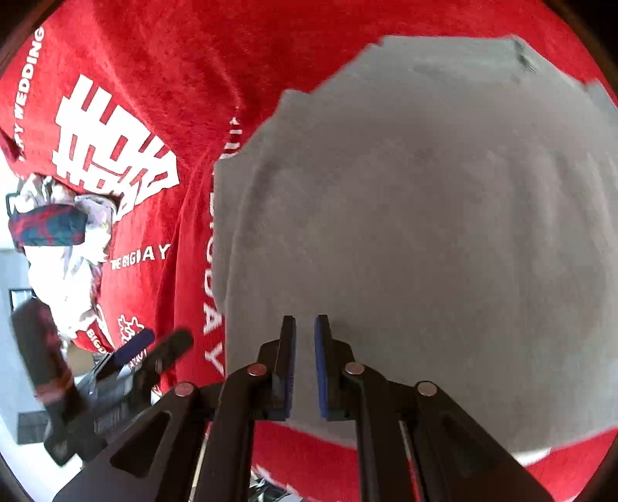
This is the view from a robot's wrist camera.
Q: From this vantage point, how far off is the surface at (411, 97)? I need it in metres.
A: 0.141 metres
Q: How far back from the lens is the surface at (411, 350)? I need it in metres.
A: 0.133 metres
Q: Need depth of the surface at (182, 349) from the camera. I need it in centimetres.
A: 15.0 centimetres
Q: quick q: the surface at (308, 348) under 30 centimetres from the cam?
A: Yes
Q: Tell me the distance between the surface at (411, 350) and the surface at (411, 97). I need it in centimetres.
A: 18.8 centimetres
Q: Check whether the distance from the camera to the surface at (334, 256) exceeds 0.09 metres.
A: Yes
